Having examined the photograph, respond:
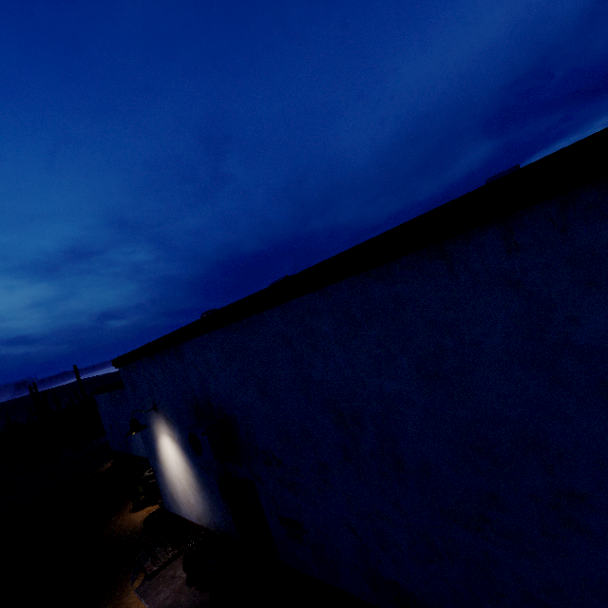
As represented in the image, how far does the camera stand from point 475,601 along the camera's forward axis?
2.98 metres

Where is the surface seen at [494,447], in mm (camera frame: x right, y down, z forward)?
(1619, 1223, 2584)

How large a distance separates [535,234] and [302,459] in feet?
12.2

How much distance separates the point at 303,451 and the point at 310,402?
0.82 m

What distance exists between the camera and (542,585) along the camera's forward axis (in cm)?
256

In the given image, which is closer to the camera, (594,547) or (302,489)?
(594,547)

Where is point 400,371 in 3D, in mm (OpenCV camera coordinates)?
(950, 669, 2994)

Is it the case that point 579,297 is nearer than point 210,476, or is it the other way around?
point 579,297

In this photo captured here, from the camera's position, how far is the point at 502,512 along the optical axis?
2.65 meters

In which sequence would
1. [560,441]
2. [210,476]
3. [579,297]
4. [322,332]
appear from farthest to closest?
1. [210,476]
2. [322,332]
3. [560,441]
4. [579,297]

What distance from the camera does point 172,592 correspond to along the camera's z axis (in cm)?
631

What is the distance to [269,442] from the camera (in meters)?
4.61

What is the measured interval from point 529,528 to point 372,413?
1530mm

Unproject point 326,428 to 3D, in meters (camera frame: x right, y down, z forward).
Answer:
(0.28, 1.56, 3.79)

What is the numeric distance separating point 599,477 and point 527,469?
16.9 inches

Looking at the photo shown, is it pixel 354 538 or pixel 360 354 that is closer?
pixel 360 354

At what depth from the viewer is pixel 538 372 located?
228 cm

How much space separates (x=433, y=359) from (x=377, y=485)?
1751mm

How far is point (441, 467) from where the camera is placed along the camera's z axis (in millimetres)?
2928

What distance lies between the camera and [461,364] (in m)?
2.62

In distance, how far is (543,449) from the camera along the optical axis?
236 centimetres

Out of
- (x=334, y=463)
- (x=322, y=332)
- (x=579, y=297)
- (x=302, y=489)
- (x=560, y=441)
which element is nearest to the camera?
(x=579, y=297)

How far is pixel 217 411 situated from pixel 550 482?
4643 millimetres
